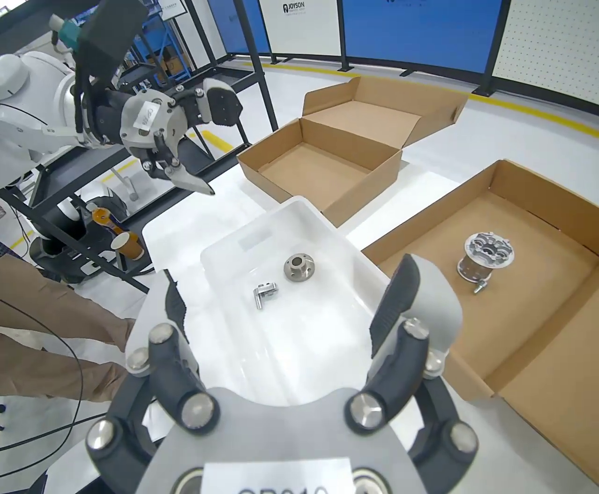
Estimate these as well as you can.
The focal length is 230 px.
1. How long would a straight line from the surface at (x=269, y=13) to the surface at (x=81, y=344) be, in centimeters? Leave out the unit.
357.5
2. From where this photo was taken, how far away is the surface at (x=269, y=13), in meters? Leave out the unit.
2.402
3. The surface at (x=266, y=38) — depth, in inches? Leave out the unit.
105.5
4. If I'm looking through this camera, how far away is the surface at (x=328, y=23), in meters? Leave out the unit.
1.972
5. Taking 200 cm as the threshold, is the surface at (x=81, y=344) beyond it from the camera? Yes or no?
No.
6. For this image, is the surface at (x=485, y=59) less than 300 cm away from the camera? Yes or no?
Yes.
